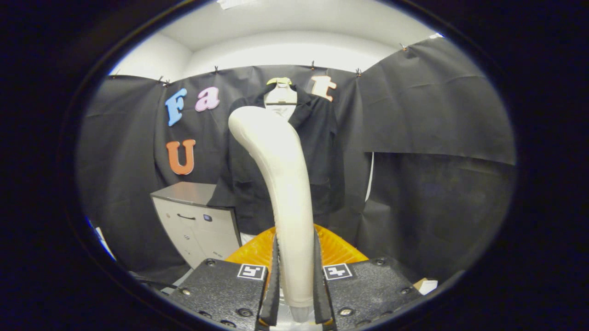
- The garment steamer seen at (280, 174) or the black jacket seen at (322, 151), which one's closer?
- the garment steamer
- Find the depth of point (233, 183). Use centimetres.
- ~48.9 centimetres
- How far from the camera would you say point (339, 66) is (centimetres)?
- ~94.1 centimetres
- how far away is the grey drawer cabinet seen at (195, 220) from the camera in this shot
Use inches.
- ~19.0 inches
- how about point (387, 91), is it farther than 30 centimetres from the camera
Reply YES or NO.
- YES
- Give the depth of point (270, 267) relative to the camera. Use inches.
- ~2.7 inches
